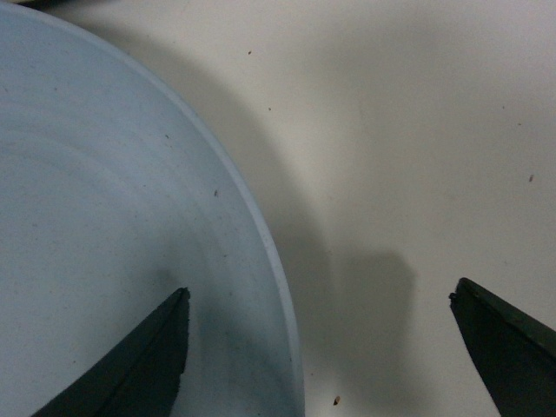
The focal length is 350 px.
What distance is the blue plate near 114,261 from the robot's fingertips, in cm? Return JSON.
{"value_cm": 5.9}
